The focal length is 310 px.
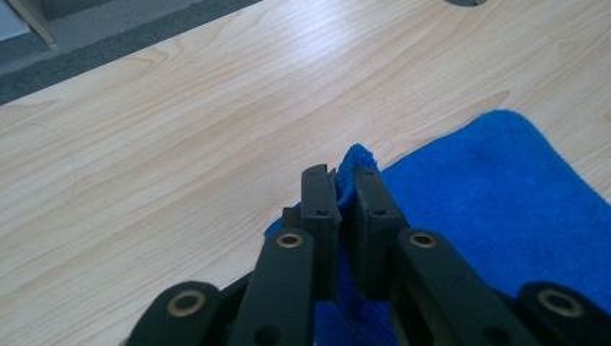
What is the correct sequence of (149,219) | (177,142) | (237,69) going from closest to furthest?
(149,219), (177,142), (237,69)

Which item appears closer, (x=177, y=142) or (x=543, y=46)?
(x=177, y=142)

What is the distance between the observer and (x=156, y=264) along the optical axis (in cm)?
16.6

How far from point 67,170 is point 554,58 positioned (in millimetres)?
352

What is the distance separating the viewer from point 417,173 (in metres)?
0.169

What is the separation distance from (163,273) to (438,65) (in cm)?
23.1

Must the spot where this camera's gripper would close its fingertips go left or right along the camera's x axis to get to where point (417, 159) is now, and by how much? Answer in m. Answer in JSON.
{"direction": "right", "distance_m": 0.052}

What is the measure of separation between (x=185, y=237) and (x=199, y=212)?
0.051 ft

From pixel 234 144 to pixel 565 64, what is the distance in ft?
0.830

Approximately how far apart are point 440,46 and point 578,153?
0.119 meters

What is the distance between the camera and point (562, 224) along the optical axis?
0.151 metres

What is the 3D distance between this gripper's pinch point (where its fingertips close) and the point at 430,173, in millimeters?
80

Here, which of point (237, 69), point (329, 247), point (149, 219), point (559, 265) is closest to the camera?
point (329, 247)

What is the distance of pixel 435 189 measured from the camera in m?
0.165

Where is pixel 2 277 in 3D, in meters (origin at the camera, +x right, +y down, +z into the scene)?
(-0.159, 0.055, 0.163)

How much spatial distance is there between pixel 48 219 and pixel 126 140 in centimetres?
6.2

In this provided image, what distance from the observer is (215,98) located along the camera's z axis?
0.719ft

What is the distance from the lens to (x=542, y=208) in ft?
0.518

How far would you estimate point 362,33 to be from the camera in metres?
0.250

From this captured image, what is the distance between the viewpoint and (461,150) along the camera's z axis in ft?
0.574

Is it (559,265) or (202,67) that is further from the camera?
(202,67)

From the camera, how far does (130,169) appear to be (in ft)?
0.634

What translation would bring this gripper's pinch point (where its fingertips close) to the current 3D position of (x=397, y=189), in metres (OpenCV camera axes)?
(0.038, 0.001, 0.052)

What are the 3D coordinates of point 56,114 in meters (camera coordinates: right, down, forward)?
(-0.171, -0.040, 0.213)

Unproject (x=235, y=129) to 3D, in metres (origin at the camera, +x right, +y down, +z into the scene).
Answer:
(-0.047, -0.029, 0.207)

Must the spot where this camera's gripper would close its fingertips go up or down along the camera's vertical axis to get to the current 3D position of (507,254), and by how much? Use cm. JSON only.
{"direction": "down", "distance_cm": 3.0}
